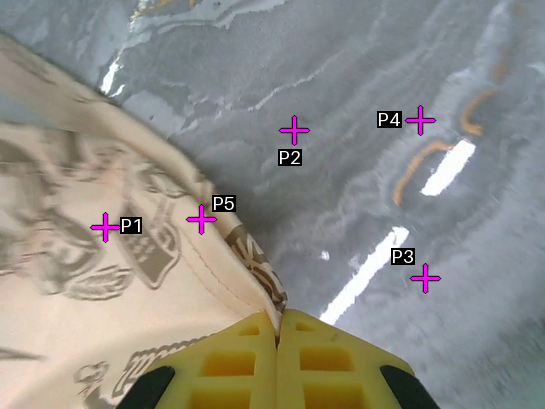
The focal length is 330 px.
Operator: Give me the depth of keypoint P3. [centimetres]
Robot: ~12.5 centimeters
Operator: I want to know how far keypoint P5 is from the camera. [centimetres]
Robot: ~11.8 centimeters
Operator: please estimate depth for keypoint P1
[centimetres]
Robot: ~12.9 centimeters
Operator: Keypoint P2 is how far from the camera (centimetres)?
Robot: ~11.6 centimeters
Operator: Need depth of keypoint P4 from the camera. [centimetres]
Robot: ~11.1 centimeters
